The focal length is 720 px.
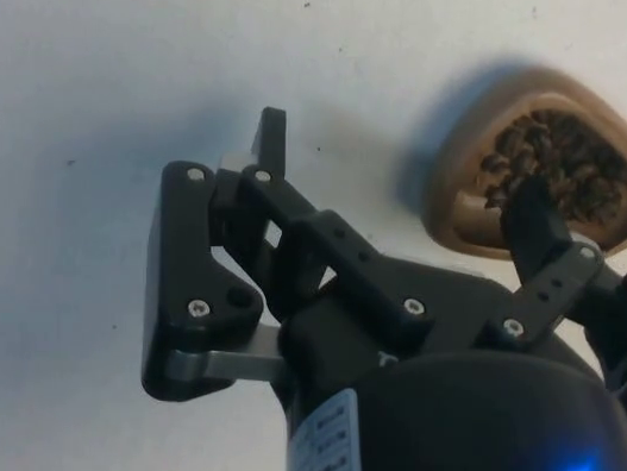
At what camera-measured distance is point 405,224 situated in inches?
12.09

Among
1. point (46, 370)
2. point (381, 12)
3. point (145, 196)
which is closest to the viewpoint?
point (381, 12)

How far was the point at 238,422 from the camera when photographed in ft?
1.250

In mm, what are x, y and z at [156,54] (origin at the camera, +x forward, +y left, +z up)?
(258, 56, 64)

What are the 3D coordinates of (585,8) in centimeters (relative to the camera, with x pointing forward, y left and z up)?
(25.5, -9.4, 7.8)

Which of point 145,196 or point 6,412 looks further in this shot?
point 6,412

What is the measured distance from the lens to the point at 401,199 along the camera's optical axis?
0.299m

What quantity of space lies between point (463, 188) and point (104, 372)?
0.642ft

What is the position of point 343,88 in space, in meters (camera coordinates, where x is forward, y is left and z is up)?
(0.269, -0.011, 0.054)

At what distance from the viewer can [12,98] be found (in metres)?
0.266

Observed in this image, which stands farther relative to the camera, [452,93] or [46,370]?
[46,370]

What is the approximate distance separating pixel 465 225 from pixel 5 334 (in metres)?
0.215

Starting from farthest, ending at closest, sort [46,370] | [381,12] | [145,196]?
[46,370] > [145,196] > [381,12]

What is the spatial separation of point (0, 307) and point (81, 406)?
73mm

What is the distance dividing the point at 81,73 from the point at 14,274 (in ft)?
0.339

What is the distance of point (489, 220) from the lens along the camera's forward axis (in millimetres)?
297

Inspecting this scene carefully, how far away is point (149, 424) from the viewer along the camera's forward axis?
37.8cm

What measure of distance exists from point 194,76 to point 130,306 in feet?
0.388

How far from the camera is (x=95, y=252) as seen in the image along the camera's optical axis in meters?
0.310

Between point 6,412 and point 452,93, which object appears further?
point 6,412

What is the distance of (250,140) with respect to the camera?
0.919 feet

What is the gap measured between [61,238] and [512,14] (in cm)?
19.7

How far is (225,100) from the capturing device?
0.886 feet
